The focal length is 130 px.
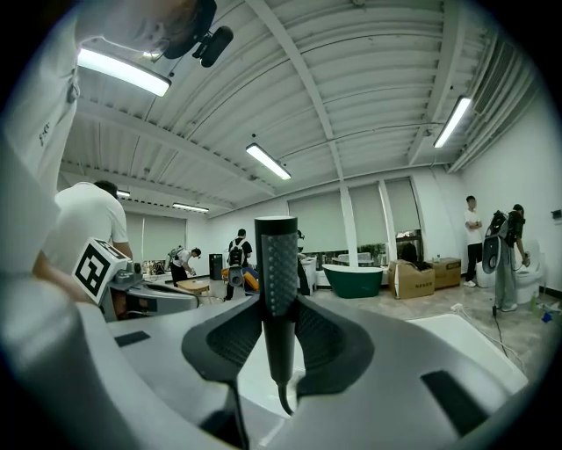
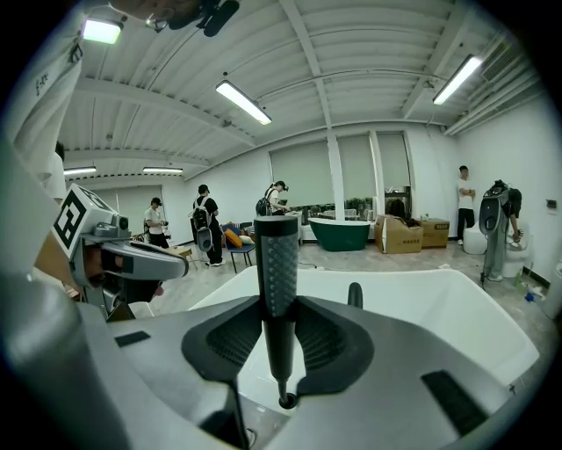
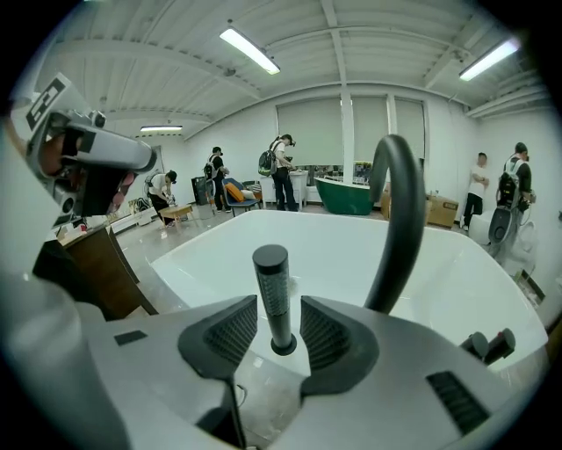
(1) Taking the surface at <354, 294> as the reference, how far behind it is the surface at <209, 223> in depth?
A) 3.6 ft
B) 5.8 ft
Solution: B
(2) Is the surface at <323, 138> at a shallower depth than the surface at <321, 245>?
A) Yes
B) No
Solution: B
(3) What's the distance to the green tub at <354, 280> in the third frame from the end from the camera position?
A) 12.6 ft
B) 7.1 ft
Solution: B
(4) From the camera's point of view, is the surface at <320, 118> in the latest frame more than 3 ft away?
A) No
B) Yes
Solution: B
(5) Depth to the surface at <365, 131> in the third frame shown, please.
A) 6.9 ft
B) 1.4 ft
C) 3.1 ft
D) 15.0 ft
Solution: A
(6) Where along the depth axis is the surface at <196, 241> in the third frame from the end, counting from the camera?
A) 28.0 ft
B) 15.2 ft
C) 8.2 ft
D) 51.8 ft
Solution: B
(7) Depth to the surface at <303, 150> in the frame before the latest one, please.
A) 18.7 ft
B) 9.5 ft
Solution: B
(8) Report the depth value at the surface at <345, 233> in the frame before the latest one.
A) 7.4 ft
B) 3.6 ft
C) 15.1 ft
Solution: A
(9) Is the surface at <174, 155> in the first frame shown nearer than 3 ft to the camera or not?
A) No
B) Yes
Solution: A
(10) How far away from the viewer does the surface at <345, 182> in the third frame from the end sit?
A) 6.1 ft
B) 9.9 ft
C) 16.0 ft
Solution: B
